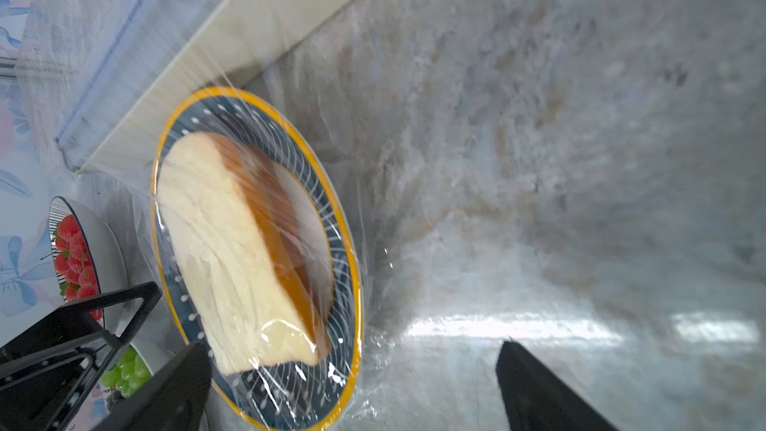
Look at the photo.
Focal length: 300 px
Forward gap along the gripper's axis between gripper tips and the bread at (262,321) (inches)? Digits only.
2.5
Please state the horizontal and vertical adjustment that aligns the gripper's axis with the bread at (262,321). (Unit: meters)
left by 0.059 and down by 0.060
